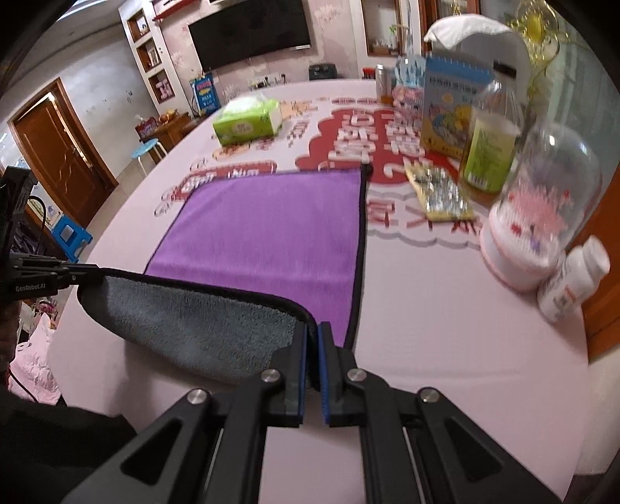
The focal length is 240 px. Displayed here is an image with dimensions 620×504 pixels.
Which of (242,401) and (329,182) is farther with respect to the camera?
(329,182)

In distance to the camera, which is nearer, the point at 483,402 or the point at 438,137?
the point at 483,402

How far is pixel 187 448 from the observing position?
0.04 m

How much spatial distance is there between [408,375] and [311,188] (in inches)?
10.13

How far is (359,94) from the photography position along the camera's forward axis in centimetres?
55.6

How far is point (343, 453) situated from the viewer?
0.15m

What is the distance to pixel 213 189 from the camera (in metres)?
0.36

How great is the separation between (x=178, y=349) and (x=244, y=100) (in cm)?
53.5

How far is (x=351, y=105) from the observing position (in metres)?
0.50

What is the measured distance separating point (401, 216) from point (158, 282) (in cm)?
26.6

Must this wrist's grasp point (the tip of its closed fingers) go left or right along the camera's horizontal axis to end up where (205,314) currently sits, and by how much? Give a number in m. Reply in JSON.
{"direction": "left", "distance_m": 0.072}

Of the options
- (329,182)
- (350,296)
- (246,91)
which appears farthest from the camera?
(246,91)

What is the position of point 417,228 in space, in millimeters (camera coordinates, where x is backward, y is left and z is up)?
(-257, -124, 45)

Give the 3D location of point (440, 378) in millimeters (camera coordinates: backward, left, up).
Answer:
(-166, -111, -97)

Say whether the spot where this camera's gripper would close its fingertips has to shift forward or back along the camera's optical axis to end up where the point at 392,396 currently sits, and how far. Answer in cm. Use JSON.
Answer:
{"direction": "back", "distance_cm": 6.7}

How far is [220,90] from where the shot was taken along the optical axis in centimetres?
181.1

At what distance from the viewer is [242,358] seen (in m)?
0.14

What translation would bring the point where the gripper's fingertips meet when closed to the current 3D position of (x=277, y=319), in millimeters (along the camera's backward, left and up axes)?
(-6, 21, 6)

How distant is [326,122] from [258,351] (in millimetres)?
490

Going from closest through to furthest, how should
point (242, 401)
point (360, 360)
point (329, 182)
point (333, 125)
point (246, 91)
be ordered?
point (242, 401) < point (360, 360) < point (329, 182) < point (333, 125) < point (246, 91)

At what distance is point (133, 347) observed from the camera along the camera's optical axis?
0.22 metres

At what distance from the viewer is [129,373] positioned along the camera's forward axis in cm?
20.2

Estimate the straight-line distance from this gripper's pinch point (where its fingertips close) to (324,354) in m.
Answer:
0.04

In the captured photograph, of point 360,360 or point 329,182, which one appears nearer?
point 360,360

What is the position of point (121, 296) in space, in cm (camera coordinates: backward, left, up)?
(-16.2, 17.1, -2.6)

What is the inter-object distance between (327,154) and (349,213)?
0.520ft

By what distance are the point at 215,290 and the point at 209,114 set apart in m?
2.58
